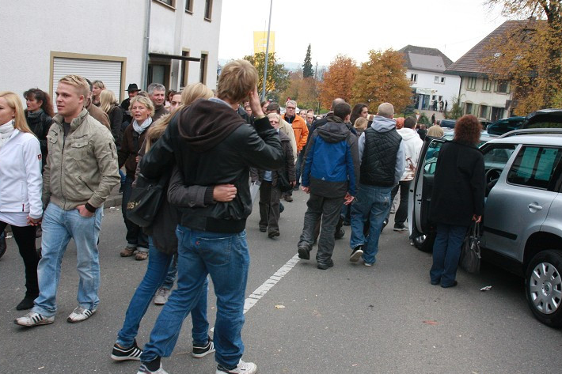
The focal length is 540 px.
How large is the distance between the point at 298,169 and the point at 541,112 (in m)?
5.50

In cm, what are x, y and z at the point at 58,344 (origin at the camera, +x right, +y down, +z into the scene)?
(-164, 117, 410)

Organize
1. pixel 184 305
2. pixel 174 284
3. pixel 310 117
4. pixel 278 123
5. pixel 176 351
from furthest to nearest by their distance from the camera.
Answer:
pixel 310 117
pixel 278 123
pixel 174 284
pixel 176 351
pixel 184 305

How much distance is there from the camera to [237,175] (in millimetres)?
3256

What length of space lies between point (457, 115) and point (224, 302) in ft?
183

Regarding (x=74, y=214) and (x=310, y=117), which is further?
(x=310, y=117)

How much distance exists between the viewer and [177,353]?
159 inches

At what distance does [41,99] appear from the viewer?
18.9 feet

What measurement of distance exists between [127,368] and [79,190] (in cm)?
141

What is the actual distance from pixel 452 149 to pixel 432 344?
2.32 meters

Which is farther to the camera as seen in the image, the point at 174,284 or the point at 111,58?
the point at 111,58

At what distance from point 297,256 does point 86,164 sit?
343 cm

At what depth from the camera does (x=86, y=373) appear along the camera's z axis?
12.1 ft

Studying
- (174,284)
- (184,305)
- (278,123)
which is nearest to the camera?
(184,305)

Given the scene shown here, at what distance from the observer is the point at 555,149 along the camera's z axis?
524 centimetres

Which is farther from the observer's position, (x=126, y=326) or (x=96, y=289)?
(x=96, y=289)

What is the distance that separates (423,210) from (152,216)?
4.52m

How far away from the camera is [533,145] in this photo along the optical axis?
5.60 metres

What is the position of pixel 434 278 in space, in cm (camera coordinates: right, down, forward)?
(178, 107, 618)

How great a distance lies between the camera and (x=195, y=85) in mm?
3857

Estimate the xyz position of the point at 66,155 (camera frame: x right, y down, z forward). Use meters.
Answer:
(-1.68, -0.25, 4.30)

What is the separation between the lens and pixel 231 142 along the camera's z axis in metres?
3.16

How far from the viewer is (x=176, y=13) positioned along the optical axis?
763 inches
